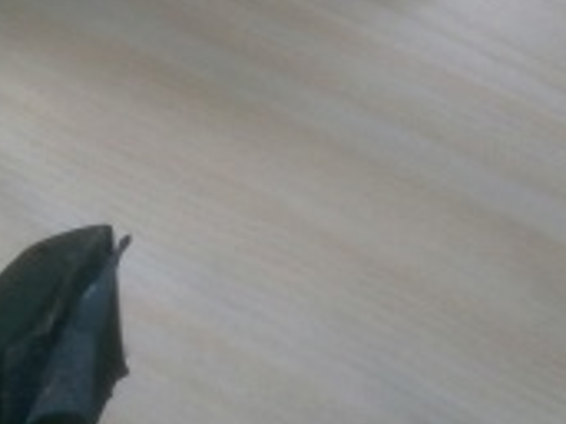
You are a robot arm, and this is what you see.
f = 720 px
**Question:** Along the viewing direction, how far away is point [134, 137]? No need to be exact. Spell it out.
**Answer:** sixteen centimetres

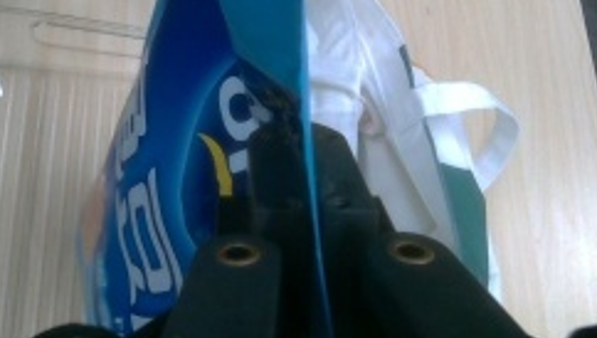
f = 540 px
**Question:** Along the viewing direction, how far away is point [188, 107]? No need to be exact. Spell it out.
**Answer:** fourteen centimetres

